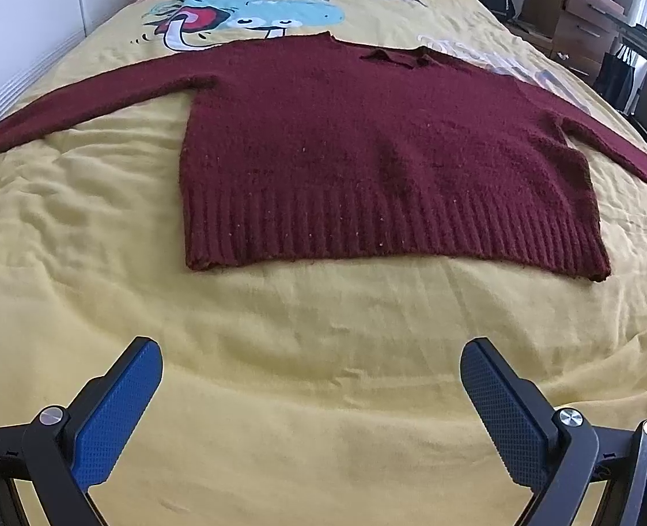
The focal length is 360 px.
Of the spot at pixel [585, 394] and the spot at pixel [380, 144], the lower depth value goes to the spot at pixel [585, 394].
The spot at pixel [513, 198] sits thirty-two centimetres from the camera.
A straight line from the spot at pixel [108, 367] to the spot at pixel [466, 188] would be thirty-four centimetres long.
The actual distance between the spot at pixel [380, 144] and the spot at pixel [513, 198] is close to fifteen centimetres.
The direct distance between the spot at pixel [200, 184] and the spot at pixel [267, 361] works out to sixteen centimetres.
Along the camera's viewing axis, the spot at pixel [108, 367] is twenty centimetres out.
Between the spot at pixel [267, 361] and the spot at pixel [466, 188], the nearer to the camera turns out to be the spot at pixel [267, 361].
